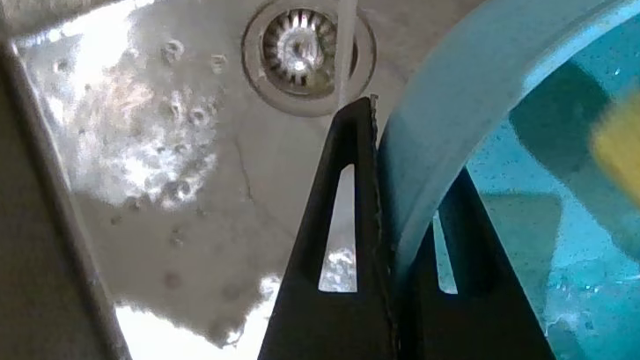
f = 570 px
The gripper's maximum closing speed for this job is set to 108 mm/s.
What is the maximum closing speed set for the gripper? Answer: 108 mm/s
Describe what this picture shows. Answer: A black gripper holds the rim of a blue plastic container over a wet metal sink, with water running down near the drain and a blurry yellow object inside the container.
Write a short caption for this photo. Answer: Gripper holding a blue tub's rim
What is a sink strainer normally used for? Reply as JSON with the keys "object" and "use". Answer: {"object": "sink strainer", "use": "letting water drain while catching bits of food and debris"}
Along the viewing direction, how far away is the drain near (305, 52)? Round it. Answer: Approx. 50 cm.
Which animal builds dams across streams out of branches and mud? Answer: The beaver
